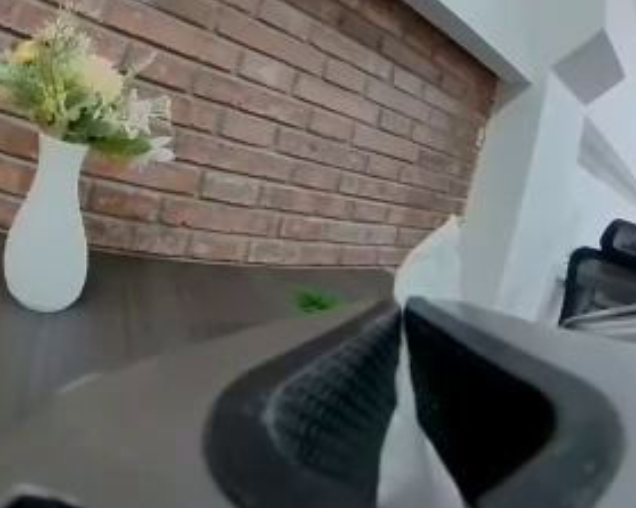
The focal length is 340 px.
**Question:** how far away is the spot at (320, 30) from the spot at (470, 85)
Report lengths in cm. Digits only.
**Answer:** 56.2

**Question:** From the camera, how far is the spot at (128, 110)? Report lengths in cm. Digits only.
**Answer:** 36.9

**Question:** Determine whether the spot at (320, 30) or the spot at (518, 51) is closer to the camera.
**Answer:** spot at (320, 30)

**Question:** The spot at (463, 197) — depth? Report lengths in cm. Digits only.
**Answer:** 106.5

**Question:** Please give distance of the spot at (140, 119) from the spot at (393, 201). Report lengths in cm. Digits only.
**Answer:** 66.2

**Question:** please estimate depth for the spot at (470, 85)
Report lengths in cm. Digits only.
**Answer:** 89.8

